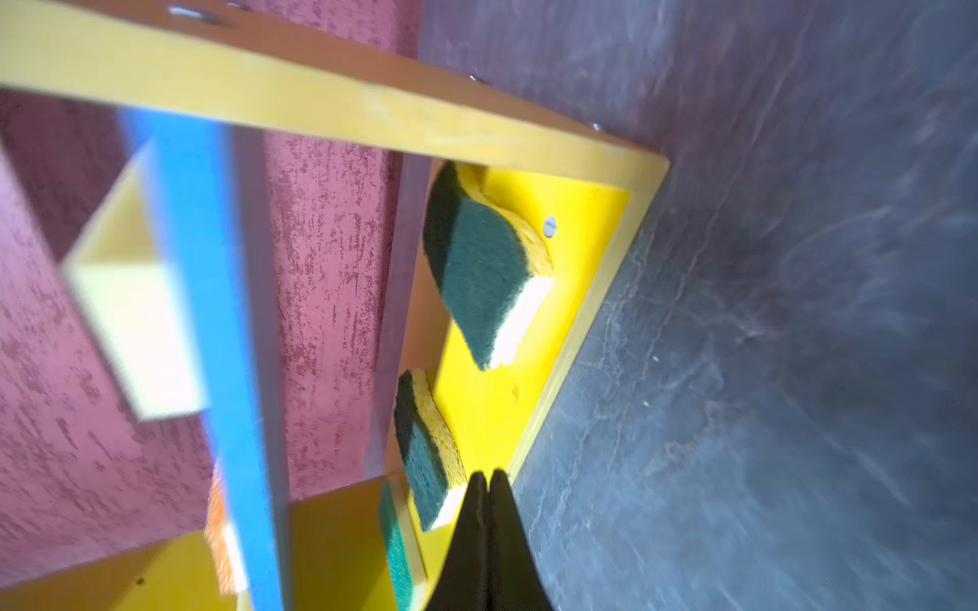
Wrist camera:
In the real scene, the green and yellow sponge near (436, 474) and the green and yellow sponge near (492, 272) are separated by 16.0 centimeters, point to point.
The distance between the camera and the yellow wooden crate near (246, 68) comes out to 6.1 centimeters.
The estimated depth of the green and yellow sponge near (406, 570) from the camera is 35.1 centimeters.
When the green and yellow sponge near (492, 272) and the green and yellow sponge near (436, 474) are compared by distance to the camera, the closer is the green and yellow sponge near (492, 272).
